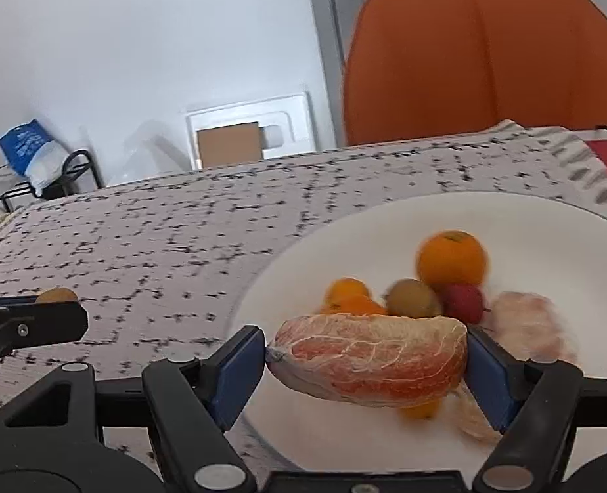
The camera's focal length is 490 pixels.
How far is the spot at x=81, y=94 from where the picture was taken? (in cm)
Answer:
176.1 cm
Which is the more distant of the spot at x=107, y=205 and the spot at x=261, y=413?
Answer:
The spot at x=107, y=205
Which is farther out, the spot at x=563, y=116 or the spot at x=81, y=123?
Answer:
The spot at x=81, y=123
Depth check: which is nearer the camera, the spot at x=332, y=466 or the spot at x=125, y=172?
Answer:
The spot at x=332, y=466
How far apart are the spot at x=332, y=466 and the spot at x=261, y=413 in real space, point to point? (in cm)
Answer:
3.3 cm
